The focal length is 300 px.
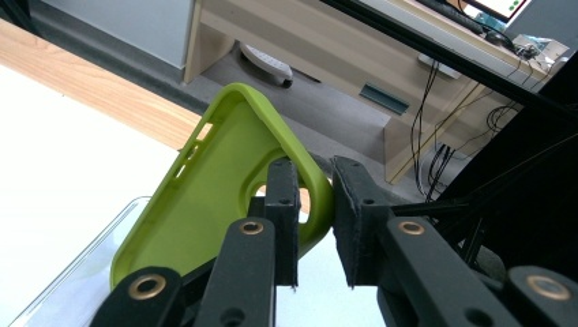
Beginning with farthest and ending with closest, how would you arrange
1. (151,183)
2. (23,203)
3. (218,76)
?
(218,76), (151,183), (23,203)

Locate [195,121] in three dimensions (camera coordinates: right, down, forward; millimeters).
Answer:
(-123, -55, 395)

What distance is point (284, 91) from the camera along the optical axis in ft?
6.026

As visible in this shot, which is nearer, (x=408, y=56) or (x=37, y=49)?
(x=37, y=49)

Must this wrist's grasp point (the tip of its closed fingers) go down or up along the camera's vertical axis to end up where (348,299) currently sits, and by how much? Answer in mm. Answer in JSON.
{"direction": "down", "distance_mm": 117}

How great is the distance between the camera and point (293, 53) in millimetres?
1282

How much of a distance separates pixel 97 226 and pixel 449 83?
4.204ft

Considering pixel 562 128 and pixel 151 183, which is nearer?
pixel 151 183

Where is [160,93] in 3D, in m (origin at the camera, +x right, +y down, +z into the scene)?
(-0.605, -0.330, 1.396)

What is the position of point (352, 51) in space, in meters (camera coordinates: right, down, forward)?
(0.262, -0.456, 1.203)

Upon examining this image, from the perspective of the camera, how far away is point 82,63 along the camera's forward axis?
39.4cm

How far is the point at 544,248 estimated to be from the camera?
1.020 meters

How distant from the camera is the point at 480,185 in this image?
1074mm

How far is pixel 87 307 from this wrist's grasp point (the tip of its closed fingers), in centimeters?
18.4

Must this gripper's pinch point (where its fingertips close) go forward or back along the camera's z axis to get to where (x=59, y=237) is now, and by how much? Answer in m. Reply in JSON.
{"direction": "forward", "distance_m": 0.104}

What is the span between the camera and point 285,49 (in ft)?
4.202

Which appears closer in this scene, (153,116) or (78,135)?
(78,135)

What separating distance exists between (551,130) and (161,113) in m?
1.066

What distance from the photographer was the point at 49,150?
10.38 inches

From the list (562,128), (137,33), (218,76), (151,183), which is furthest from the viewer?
(218,76)

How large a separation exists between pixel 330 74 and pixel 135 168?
3.710 feet

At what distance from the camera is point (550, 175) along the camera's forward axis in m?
0.900

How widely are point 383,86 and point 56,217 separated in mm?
1238

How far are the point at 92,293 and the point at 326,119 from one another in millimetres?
1672

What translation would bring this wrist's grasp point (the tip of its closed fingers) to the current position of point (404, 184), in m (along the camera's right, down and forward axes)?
(0.620, 0.111, 1.489)

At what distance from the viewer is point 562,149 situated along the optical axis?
851 mm

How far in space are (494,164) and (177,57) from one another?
1406mm
